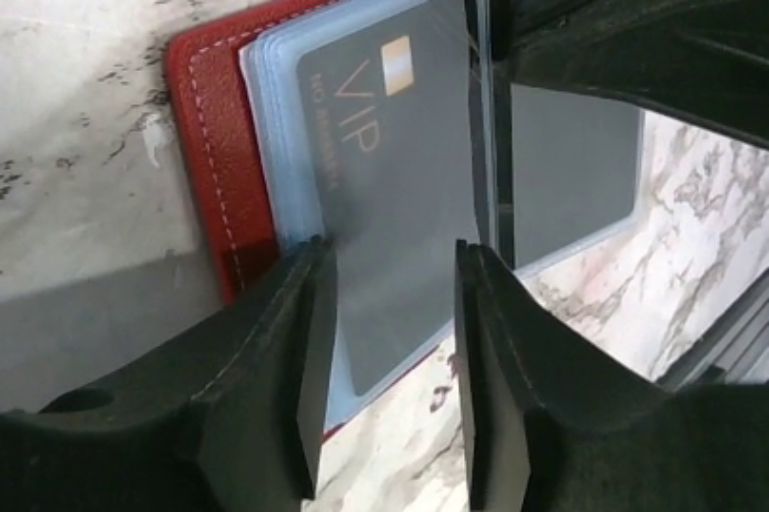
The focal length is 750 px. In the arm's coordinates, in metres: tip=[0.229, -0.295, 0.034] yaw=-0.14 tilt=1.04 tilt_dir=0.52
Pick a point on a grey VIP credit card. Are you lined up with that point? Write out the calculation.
Grey VIP credit card: at (389, 90)
Spot straight below the gripper: (347, 244)
Gap right in the image: about 0.012 m
Gap up in the image: about 0.031 m
Image right, in the arm's axes = (cos(yaw), sin(yaw)) = (cos(-0.14), sin(-0.14)) = (0.990, -0.140)
Image up, in the arm's axes = (-sin(yaw), cos(yaw)) = (0.140, 0.990)
Move = gap right * image right + gap up * image up = 0.012 * (0.990, -0.140) + 0.031 * (0.140, 0.990) = (0.016, 0.029) m
Target = tip + move = (0.229, -0.295) + (0.016, 0.029) = (0.245, -0.266) m
Length of the move = sqrt(0.016^2 + 0.029^2) = 0.033 m
Lined up (within 0.02 m)? 0.033 >= 0.02, so no
